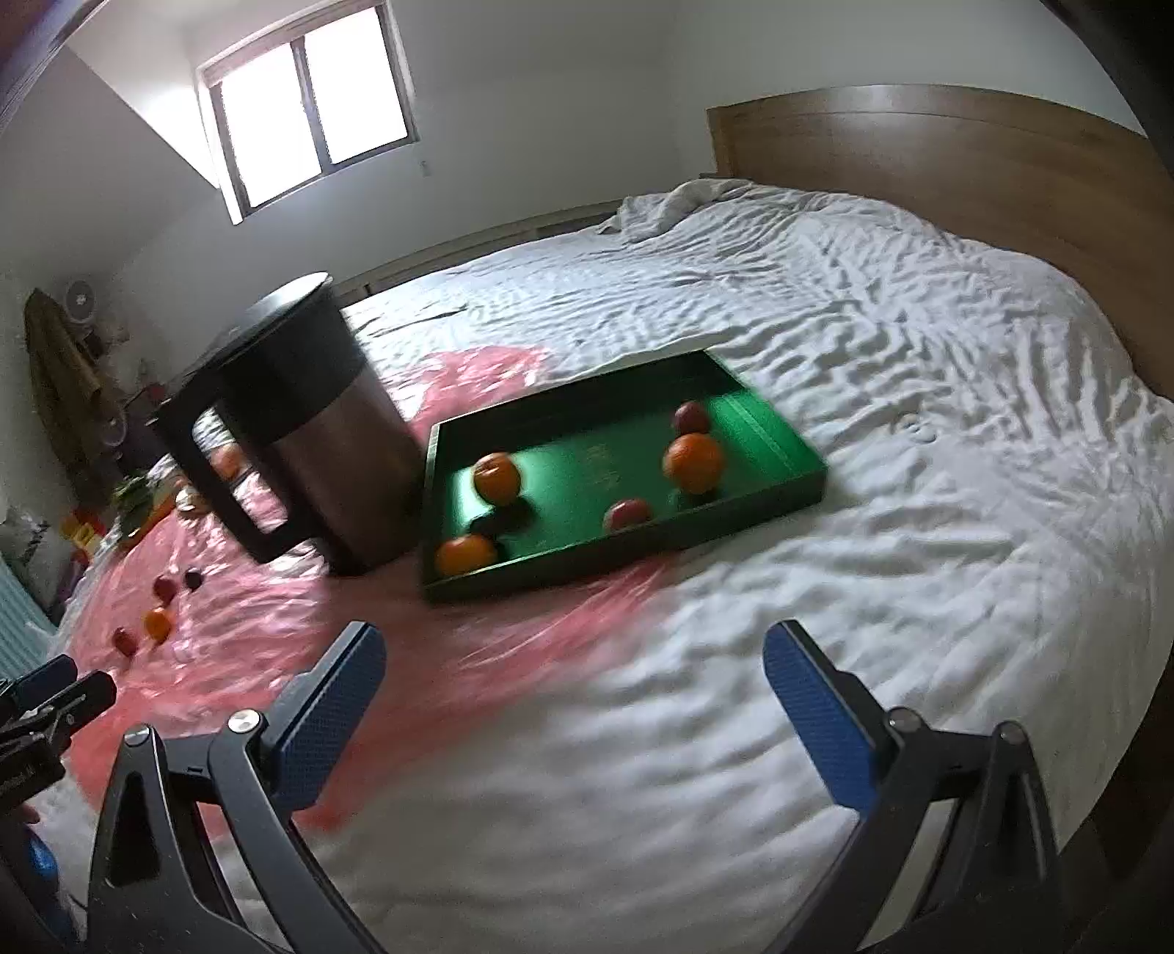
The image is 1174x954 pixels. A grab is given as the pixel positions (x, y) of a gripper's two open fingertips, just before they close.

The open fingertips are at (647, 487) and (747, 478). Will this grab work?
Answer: Yes

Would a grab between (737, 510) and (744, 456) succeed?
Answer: No

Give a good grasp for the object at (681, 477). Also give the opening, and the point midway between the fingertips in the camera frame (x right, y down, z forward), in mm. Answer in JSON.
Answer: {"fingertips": [[659, 477], [735, 478]], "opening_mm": 60, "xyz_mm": [93, -10, 335]}

